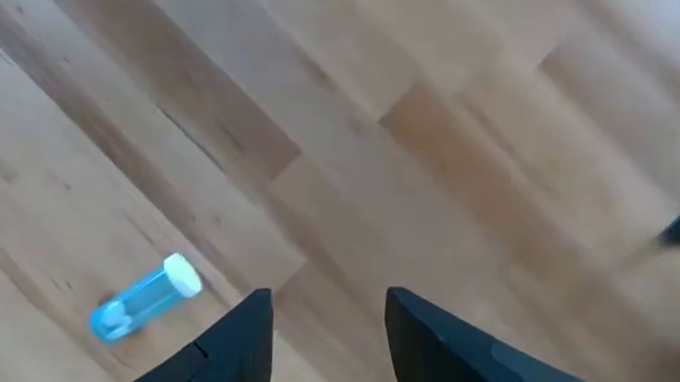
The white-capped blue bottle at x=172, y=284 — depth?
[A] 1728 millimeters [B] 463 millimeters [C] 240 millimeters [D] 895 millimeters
[C] 240 millimeters
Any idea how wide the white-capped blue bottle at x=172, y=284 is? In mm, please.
22 millimeters
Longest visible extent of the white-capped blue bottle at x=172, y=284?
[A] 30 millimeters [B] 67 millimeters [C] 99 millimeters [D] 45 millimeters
[B] 67 millimeters
